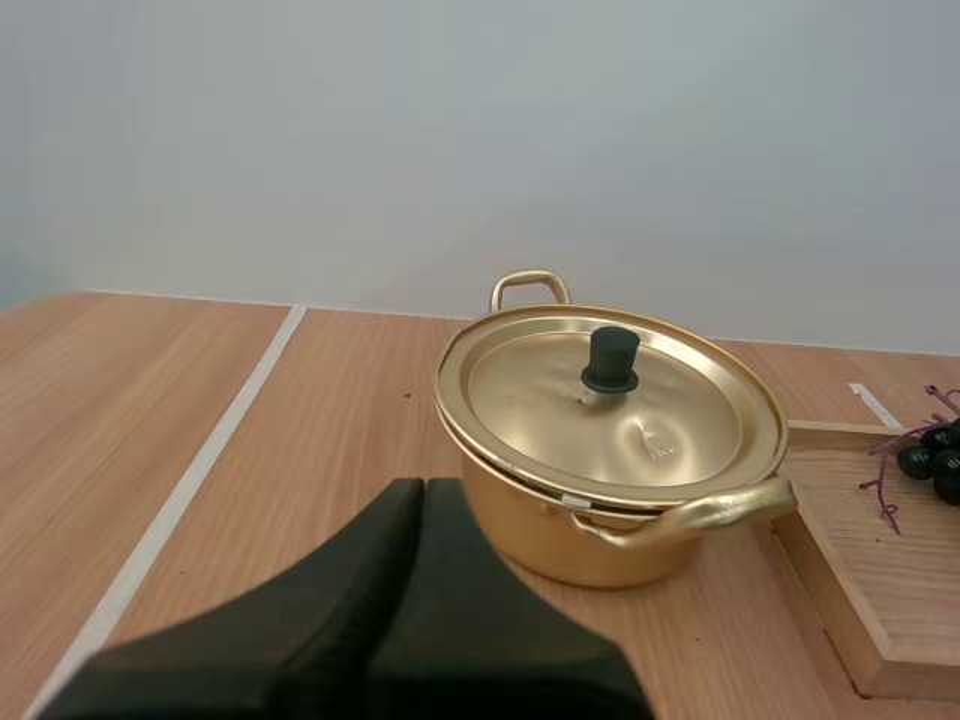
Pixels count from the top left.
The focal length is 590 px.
Input: Say the depth of the pot. Roughly is fine. Reply in plain English.
Output: Maybe 233 mm.
Input: Let me know the length of the black knob. Roughly is fine. Reply in plain English.
Output: 32 mm or so.
Input: i wonder if the black knob is wider than 10 mm
Output: Yes.
Input: Give me the range from the camera to the black knob. Roughly is fine. Reply in plain English.
Output: The depth is 273 mm.
